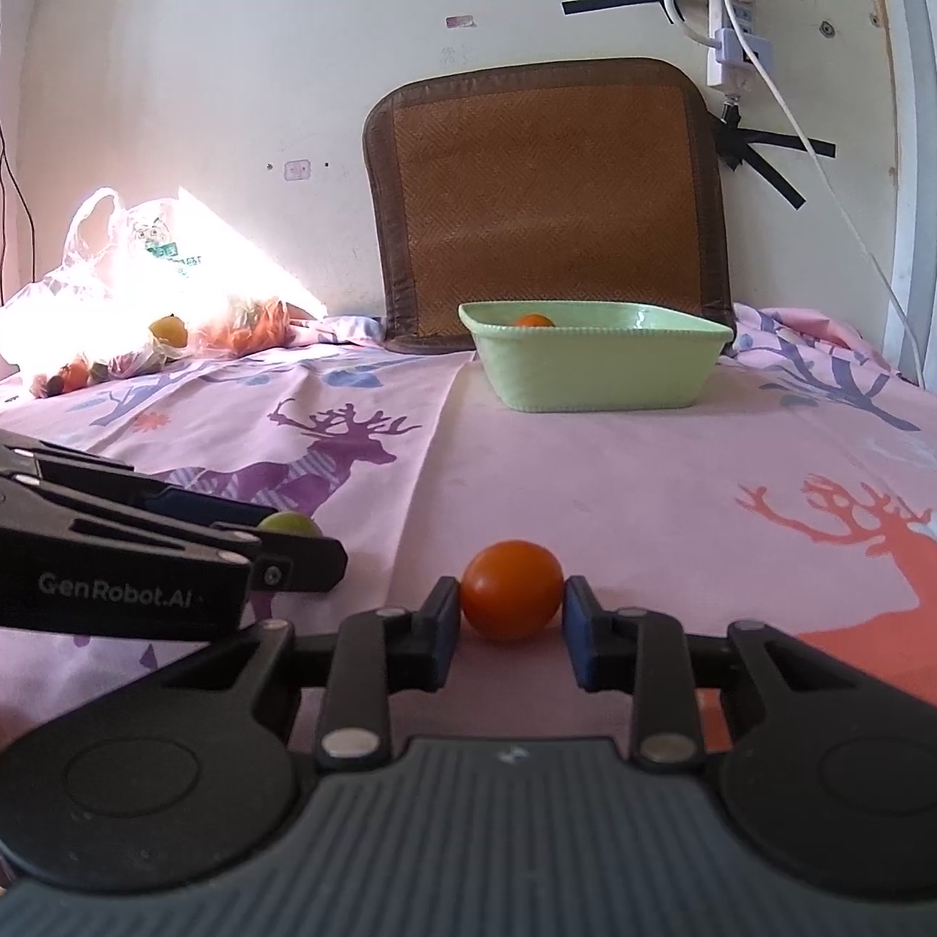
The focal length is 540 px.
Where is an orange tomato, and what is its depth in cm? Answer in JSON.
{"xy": [514, 584], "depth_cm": 13.1}
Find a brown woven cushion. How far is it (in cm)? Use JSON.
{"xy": [558, 180], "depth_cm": 51.2}
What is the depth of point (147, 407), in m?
0.333
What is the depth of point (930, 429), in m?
0.304
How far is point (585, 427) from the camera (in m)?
0.299
